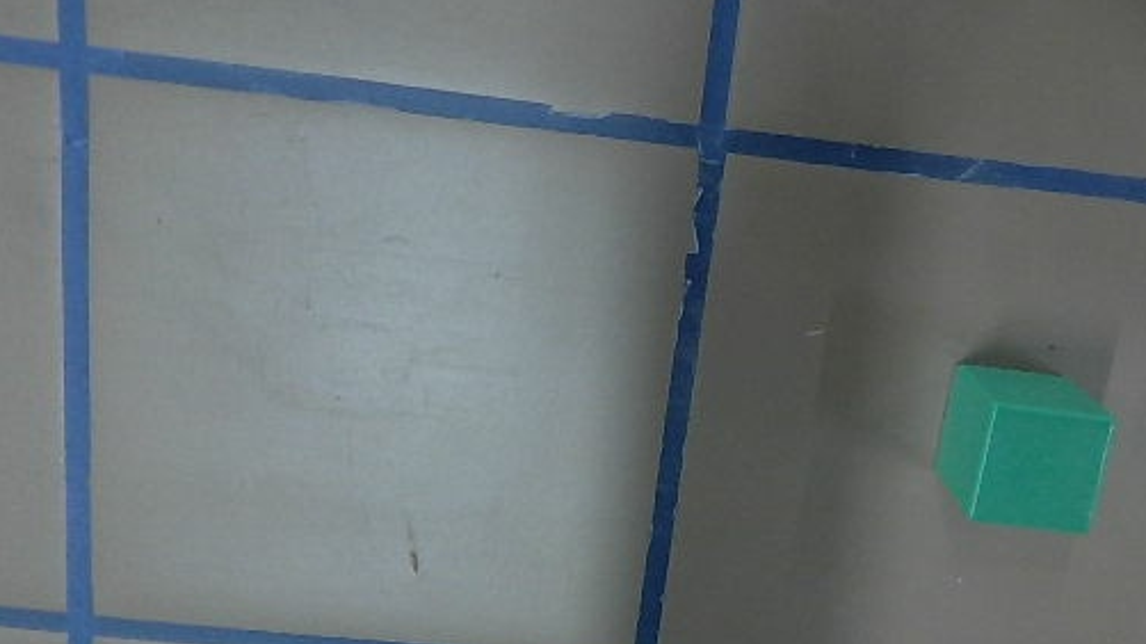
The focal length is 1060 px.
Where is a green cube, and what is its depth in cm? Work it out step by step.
Location: (1023, 437)
Edge pixels: (941, 434), (1103, 463)
Size in pixels = √((1103 - 941)² + (463 - 434)²) = 165 px
True size ≈ 6.4 cm
Distance from the camera = focal length × true size / size in pixels = 1060 × 6.4 / 165 = 41.1 cm
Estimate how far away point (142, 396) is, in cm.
42.9
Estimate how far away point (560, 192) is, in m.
0.42
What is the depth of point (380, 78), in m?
0.40
